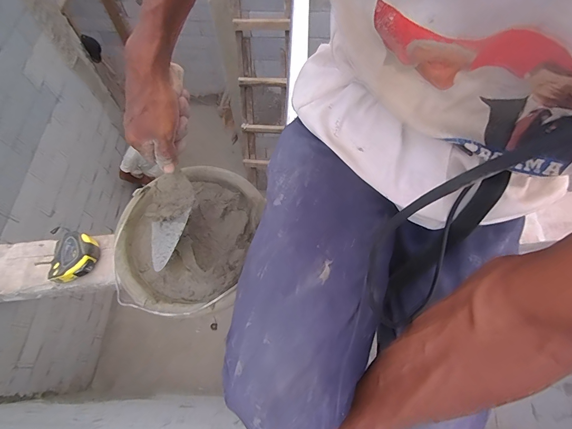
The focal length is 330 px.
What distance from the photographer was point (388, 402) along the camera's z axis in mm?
295

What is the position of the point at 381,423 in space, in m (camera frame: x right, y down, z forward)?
(0.086, 0.189, 0.298)

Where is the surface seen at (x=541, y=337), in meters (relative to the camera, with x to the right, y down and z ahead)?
(0.175, 0.084, 0.227)

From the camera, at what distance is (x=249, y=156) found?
2.895 meters

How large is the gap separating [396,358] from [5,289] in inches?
29.87

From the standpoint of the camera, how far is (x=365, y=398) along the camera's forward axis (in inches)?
12.31

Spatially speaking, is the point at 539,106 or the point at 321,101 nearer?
the point at 539,106

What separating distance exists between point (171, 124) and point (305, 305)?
0.273 metres

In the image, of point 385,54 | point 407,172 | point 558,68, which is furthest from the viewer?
point 407,172

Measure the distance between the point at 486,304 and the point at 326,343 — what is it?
132mm

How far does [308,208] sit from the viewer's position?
34.9cm

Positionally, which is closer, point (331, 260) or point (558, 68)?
point (558, 68)

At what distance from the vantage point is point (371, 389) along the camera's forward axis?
0.310 m

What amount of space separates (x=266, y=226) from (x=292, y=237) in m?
0.043

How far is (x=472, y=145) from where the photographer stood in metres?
0.310

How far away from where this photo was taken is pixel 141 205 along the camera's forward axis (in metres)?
0.559

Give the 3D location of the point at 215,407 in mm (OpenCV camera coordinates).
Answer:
(-486, 1323, 2269)

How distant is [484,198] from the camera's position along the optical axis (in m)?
0.352

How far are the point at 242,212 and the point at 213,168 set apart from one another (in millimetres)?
98

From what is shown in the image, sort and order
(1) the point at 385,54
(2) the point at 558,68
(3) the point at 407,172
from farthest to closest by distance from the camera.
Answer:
(3) the point at 407,172 > (1) the point at 385,54 > (2) the point at 558,68

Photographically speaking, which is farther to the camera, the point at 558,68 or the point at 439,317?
the point at 439,317

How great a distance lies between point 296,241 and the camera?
0.333 m

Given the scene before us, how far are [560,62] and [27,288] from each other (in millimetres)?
869
